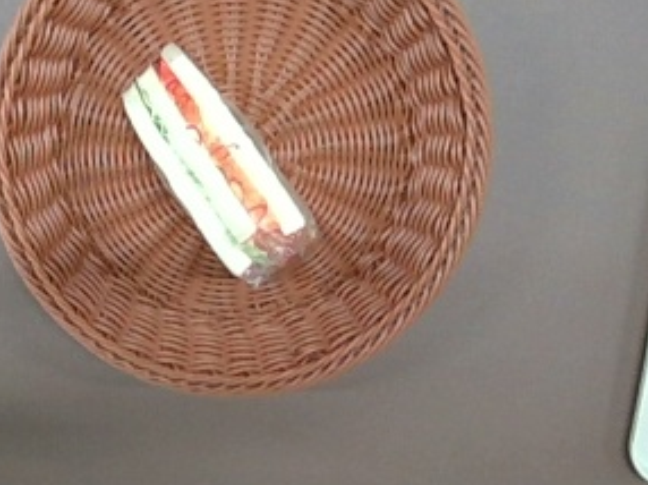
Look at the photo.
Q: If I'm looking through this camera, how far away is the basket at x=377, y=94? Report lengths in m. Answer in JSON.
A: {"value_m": 0.560}
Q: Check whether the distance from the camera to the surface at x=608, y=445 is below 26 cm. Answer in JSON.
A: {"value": false}
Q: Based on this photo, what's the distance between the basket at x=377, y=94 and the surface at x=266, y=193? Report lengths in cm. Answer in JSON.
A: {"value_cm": 13.1}
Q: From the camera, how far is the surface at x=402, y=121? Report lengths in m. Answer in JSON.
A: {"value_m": 0.567}
